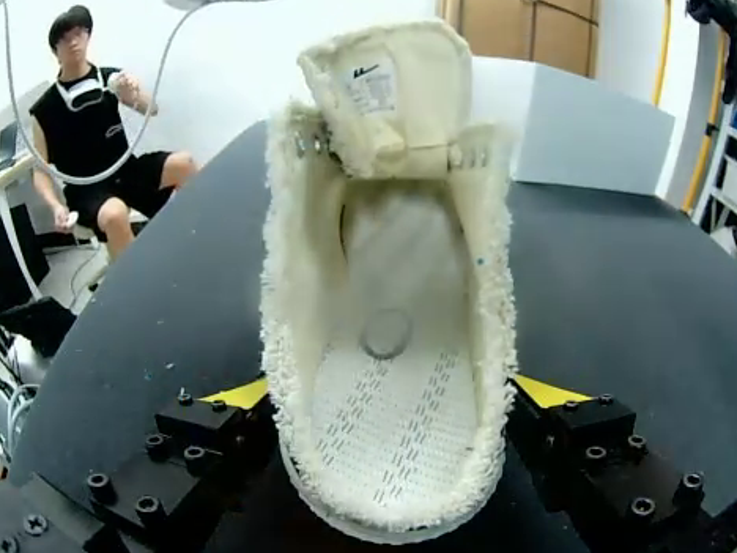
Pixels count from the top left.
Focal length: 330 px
Estimate depth: the spot at (237, 504). In centimeters, please. 7.0
how far away is the spot at (237, 504) from the spot at (125, 386)
In centimeters, please. 9.9
From the camera's viewpoint, is the spot at (323, 426) closer in than the spot at (202, 85)? yep
